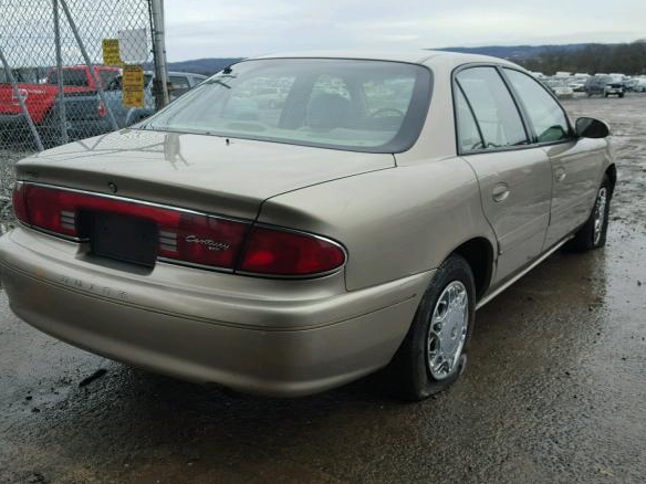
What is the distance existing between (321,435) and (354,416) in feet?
0.70

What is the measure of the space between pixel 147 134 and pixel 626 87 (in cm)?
6751

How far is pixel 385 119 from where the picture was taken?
308 cm

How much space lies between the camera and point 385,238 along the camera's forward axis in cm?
249

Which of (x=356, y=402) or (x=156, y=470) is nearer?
(x=156, y=470)

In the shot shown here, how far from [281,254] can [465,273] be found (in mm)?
1172

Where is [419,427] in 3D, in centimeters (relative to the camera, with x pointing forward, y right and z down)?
(288, 40, 77)

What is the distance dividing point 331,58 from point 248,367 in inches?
76.8

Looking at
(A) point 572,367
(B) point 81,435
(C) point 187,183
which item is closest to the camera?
(C) point 187,183

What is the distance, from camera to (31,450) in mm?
2668

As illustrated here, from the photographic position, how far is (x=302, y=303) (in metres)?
2.25

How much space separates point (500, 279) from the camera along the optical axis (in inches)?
143

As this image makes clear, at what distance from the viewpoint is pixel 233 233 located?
2.29 m

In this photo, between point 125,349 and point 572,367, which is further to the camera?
point 572,367

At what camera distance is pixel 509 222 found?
138 inches

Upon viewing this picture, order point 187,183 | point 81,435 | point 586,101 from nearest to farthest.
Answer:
point 187,183
point 81,435
point 586,101

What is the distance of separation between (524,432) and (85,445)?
1769 mm

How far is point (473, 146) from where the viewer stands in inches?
130

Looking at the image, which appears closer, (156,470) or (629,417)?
(156,470)

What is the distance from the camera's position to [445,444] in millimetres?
2748

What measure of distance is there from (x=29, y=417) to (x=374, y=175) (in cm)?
179

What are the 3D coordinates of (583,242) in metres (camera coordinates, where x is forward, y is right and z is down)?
(5.57, 2.08, 0.00)

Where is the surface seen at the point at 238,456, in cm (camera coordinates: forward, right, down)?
(265, -33, 83)
